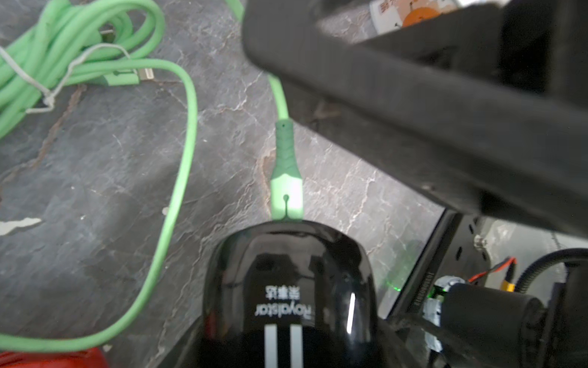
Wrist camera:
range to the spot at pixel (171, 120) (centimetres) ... 13.1
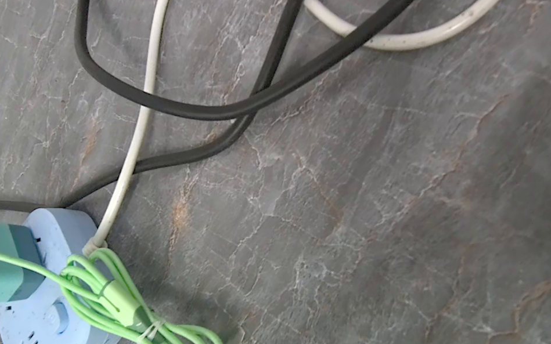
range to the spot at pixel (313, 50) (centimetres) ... 19.9
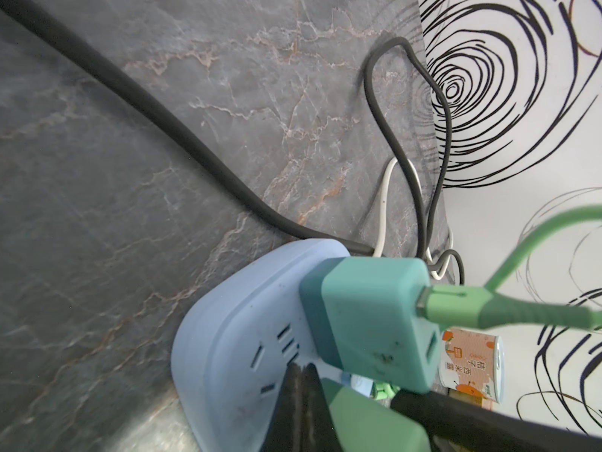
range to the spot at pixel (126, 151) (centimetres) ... 9.2
